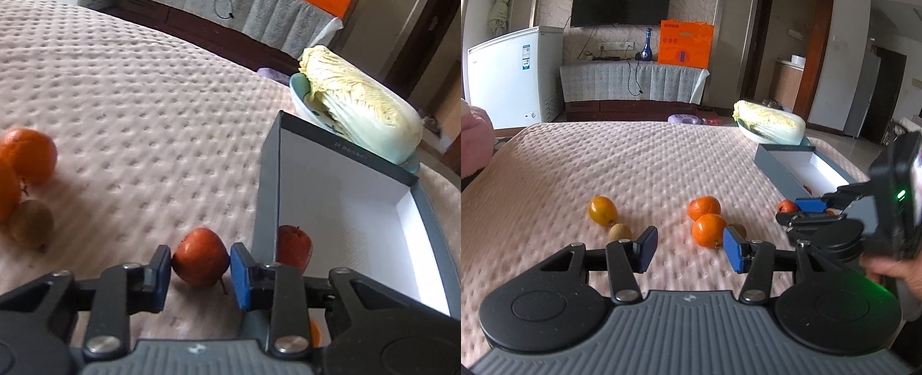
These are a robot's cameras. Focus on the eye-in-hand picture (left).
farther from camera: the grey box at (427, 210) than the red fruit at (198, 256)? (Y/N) Y.
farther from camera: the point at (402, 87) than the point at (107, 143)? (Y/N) Y.
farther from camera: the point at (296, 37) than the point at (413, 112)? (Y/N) Y.
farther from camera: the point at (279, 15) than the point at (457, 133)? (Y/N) N.
